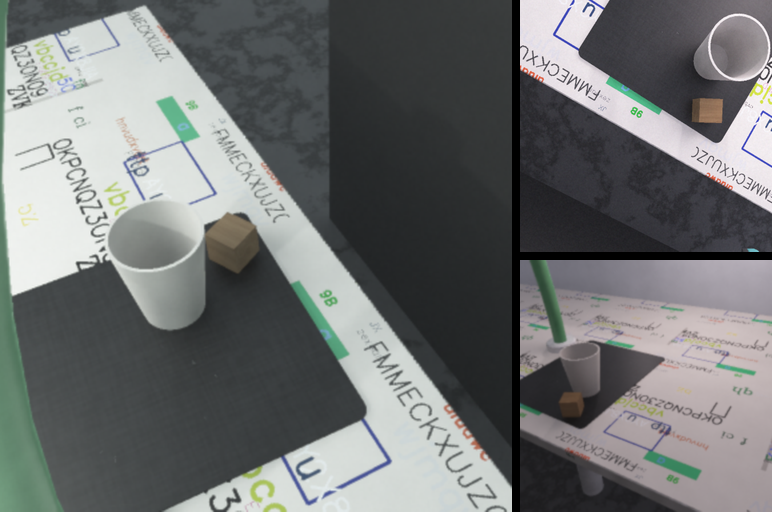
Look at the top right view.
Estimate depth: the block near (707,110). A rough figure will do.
46 cm
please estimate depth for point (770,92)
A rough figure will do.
51 cm
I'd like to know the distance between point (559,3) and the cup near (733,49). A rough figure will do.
28 cm
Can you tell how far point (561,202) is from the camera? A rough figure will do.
102 cm
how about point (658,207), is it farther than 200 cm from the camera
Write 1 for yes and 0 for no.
0
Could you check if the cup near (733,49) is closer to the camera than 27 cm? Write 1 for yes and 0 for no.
0
